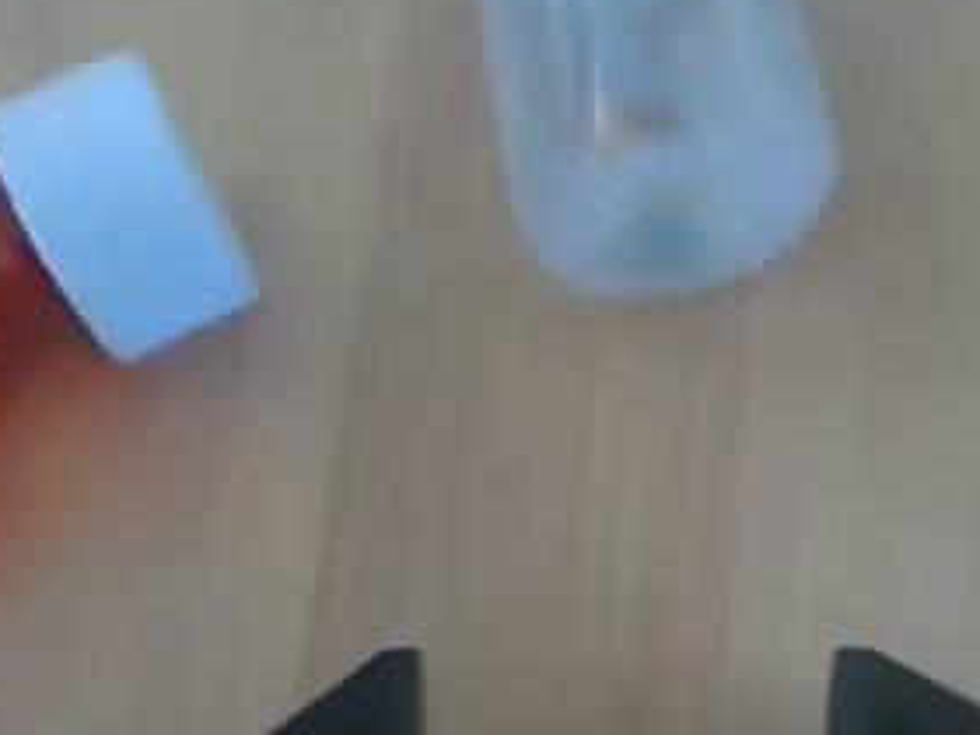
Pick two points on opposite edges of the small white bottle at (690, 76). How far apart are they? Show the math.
Actual span ≈ 3.4 cm
Endpoints: (498, 107), (809, 57)
Span in the image = √((809 - 498)² + (107 - 57)²) = 315 px
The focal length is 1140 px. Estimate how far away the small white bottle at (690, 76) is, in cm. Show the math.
Distance from the camera = focal length · actual span / span in the image = 1140 · 3.4 / 315 = 12.3 cm
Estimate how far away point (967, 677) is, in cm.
12.1
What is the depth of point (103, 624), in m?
0.128
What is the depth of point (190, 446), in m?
0.133
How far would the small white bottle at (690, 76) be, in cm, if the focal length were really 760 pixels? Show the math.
Distance from the camera = focal length · actual span / span in the image = 760 · 3.4 / 315 = 8.2 cm
